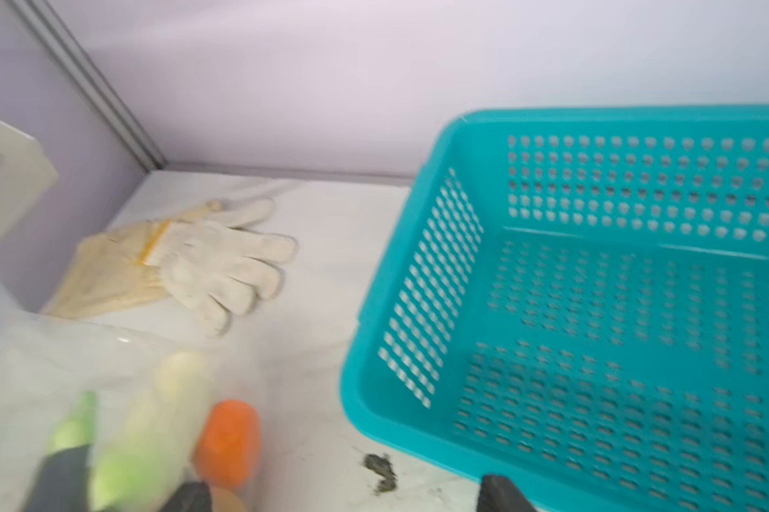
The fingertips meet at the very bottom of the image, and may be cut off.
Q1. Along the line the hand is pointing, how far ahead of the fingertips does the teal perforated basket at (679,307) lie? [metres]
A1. 0.210 m

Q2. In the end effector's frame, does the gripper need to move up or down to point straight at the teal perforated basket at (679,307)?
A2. down

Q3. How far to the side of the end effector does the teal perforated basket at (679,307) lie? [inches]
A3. right 9.9 in

